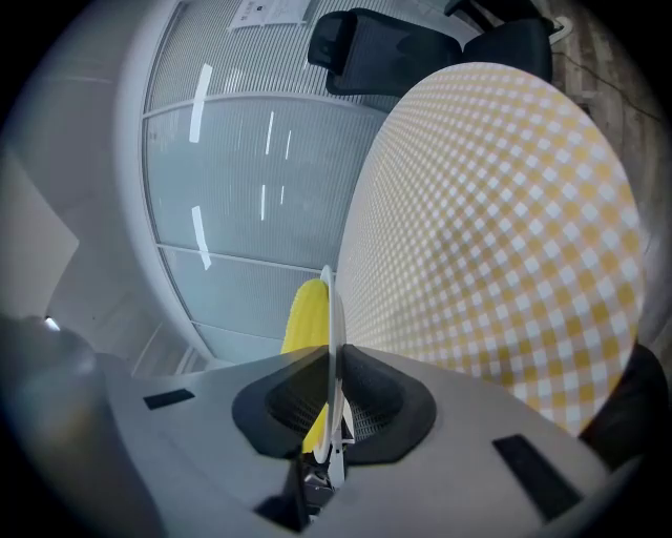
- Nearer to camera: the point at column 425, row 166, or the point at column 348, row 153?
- the point at column 425, row 166
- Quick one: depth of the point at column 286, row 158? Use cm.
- approximately 78 centimetres
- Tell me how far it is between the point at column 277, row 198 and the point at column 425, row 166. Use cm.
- approximately 90 centimetres
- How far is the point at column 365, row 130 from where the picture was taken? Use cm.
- approximately 71 centimetres
